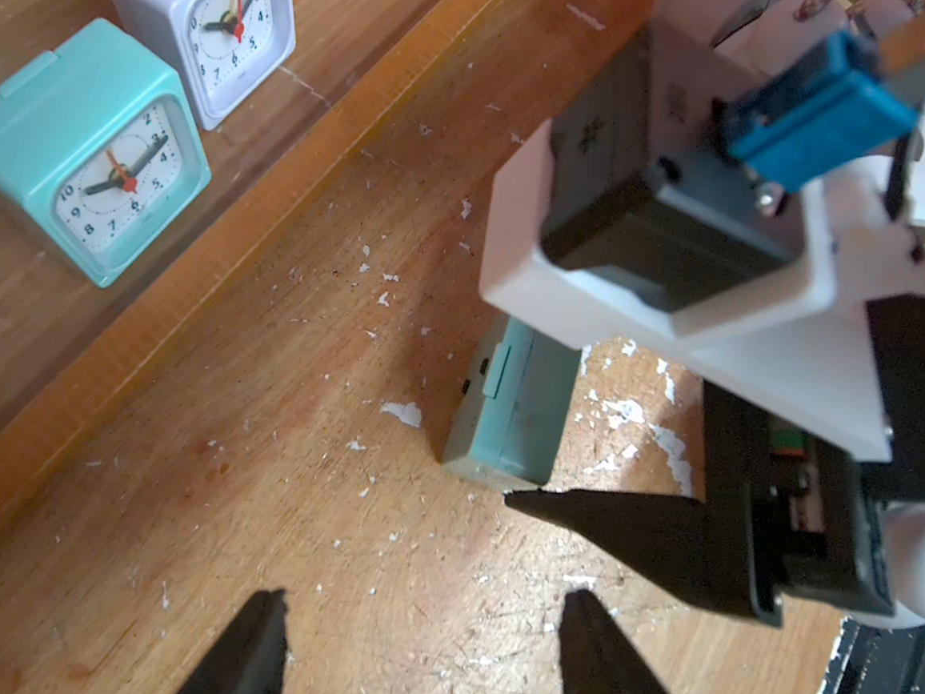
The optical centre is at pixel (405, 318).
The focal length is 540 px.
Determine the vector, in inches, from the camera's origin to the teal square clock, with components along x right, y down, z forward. -3.8, -1.8, 6.1
